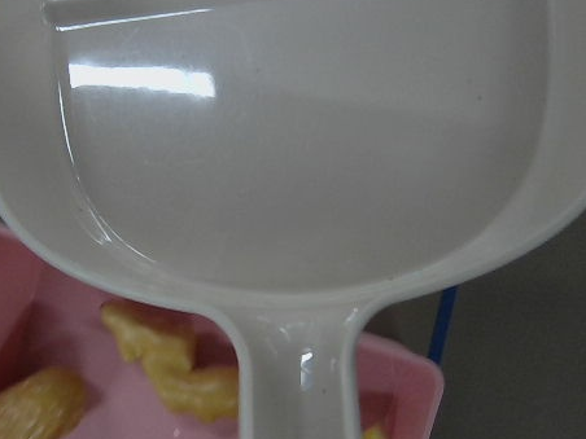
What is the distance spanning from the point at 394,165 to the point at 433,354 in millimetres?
271

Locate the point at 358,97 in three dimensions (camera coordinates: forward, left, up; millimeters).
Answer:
(226, -24, 45)

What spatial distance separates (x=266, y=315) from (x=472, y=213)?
3.44 inches

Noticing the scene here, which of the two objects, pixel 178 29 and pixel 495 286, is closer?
pixel 178 29

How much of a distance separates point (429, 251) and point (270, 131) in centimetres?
7.3

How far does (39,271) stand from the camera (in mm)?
467

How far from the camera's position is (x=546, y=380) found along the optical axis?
44.7 cm

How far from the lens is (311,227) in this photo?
0.215 meters

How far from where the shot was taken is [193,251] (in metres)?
0.214

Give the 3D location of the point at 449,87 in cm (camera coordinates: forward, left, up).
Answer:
(22.6, -5.7, 4.9)

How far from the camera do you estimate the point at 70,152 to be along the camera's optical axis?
23.2 centimetres

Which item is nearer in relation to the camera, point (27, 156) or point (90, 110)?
point (27, 156)

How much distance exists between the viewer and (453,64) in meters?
0.227

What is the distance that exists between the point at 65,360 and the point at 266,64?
0.337 m

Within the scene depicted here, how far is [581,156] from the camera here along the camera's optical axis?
0.652ft

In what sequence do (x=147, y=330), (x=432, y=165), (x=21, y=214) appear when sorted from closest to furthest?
(x=21, y=214)
(x=432, y=165)
(x=147, y=330)

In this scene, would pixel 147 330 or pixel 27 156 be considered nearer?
pixel 27 156

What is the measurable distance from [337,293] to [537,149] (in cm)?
9.3

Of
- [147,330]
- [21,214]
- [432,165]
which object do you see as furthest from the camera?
[147,330]

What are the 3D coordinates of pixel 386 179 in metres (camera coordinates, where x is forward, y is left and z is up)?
(0.219, -0.034, 0.014)

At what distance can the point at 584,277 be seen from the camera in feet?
1.474

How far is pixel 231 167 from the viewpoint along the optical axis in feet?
0.737

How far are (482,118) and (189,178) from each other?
109 millimetres
